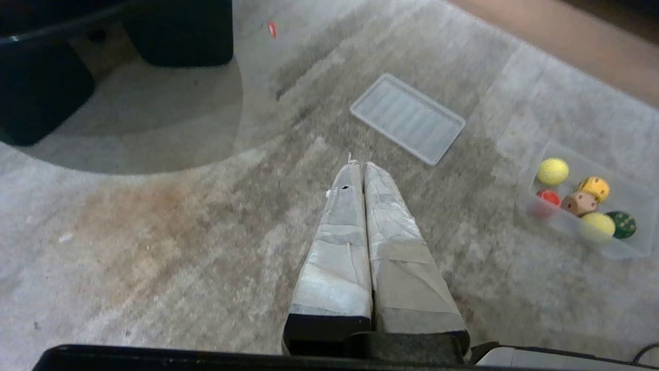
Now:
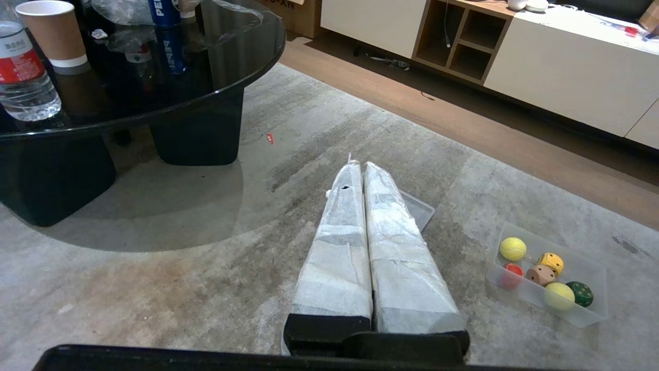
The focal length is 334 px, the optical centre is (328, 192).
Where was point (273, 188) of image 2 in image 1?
[277, 95]
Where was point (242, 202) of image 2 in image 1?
[242, 113]
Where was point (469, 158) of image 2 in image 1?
[515, 53]
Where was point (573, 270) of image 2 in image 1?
[618, 197]
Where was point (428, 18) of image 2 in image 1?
out of view
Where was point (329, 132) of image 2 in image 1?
[344, 19]
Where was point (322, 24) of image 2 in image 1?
out of view
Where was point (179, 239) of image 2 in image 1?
[175, 159]
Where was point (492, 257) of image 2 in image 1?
[526, 181]
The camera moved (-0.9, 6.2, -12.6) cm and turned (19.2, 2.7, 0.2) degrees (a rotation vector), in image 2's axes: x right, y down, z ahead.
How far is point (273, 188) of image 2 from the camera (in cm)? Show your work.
In image 1: (277, 95)
Lens distortion: small
Corrected for the turn = (277, 95) rotated by (-19.2, -2.7, -0.2) degrees = (263, 209)
Shift in y = 209 - 188 = 21 px
Pixels from centre = 209 - 192 = 17 px
Depth = (focal length · move down - pixels from centre · move ahead) / shift = (334 · 6.2 - 17 · (-12.6)) / 21 = (2070.8 - (-214.2)) / 21 = 2285 / 21 = 108.8 cm
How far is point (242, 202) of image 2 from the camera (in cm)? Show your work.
In image 1: (242, 113)
Lens distortion: small
Corrected for the turn = (242, 113) rotated by (-19.2, -2.7, -0.2) degrees = (227, 227)
Shift in y = 227 - 202 = 25 px
Pixels from centre = 227 - 192 = 35 px
Depth = (focal length · move down - pixels from centre · move ahead) / shift = (334 · 6.2 - 35 · (-12.6)) / 25 = (2070.8 - (-441)) / 25 = 2511.8 / 25 = 100.5 cm
